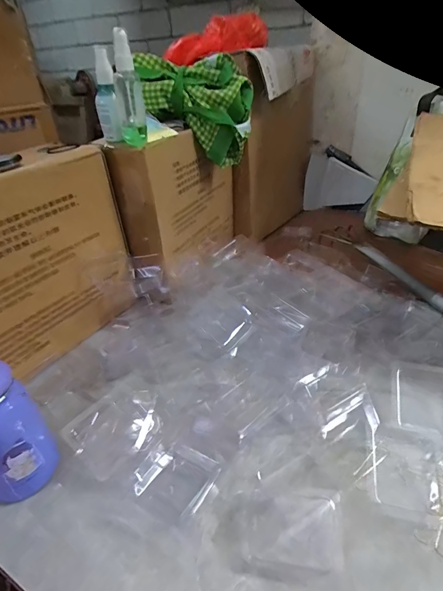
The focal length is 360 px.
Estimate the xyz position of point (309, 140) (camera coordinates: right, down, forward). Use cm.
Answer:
(23.4, -41.3, 95.7)

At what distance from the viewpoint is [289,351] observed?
0.51 m

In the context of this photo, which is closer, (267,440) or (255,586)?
(255,586)

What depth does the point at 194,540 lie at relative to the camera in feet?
1.11

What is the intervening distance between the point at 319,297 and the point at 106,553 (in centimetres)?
43.3

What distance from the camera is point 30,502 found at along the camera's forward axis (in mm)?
381

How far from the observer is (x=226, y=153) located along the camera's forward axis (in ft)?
2.06

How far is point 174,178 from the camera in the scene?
22.99 inches

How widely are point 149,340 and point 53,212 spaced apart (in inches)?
9.03

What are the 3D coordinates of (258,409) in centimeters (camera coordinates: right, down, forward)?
(4.6, 14.1, 44.4)

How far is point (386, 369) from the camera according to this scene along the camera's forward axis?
1.591 ft

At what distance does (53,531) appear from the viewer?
0.36 meters

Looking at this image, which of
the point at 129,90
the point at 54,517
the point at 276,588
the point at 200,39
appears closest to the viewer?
the point at 276,588

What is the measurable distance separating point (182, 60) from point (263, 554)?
78.4 cm

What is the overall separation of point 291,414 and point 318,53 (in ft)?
2.84

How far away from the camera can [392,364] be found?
48.9 cm

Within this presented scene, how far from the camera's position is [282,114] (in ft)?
2.58

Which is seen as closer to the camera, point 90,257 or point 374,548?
point 374,548

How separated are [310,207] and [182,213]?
0.51m

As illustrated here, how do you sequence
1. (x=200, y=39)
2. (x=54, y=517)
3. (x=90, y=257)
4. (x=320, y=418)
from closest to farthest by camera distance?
(x=54, y=517), (x=320, y=418), (x=90, y=257), (x=200, y=39)

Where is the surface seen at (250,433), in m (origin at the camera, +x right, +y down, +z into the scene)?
(0.035, 0.163, 0.424)

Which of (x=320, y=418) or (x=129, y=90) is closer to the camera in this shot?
(x=320, y=418)

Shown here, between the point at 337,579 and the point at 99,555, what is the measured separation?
0.700 feet
